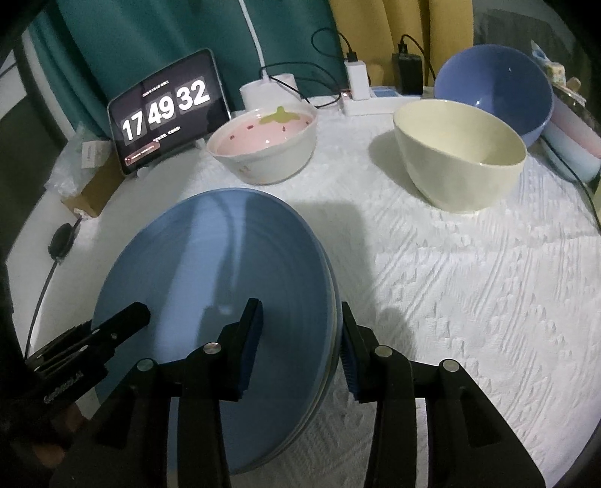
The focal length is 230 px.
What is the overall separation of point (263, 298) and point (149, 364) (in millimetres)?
80

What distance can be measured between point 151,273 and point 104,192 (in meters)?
0.333

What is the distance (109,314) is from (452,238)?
28.2 cm

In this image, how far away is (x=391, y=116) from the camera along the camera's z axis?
0.279 metres

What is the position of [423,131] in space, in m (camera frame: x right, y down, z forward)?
(0.118, -0.106, 0.175)

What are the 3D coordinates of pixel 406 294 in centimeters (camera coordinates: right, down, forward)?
(7.0, 3.2, 13.5)

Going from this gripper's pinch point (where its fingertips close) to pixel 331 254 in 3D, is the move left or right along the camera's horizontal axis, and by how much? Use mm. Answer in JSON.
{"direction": "right", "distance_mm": 23}

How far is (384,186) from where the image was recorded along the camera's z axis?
0.647 ft

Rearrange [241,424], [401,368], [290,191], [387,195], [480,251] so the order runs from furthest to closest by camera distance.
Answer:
[290,191]
[387,195]
[480,251]
[241,424]
[401,368]

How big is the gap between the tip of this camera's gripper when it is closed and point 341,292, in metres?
0.034

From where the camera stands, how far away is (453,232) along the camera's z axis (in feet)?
0.496

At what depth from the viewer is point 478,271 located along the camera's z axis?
12.7cm

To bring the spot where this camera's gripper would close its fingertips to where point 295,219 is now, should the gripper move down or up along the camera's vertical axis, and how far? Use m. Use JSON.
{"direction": "up", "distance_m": 0.050}

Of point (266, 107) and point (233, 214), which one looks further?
point (266, 107)

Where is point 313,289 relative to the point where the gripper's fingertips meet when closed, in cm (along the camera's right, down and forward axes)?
(0.7, -1.4, -1.6)

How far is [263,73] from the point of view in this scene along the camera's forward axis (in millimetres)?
295

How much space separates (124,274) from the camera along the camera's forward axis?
6.21 inches

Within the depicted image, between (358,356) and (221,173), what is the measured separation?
266 millimetres

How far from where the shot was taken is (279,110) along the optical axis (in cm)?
24.4

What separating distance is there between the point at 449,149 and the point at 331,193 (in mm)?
134

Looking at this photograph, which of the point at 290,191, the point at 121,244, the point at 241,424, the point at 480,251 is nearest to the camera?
the point at 241,424

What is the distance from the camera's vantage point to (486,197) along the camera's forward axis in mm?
121

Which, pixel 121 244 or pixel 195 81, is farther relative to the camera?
pixel 195 81

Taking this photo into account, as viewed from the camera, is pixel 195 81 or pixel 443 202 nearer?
pixel 443 202

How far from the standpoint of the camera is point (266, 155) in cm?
18.2

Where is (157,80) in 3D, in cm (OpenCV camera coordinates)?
(-25.8, -30.4, 28.6)

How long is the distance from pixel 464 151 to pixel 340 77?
0.903 ft
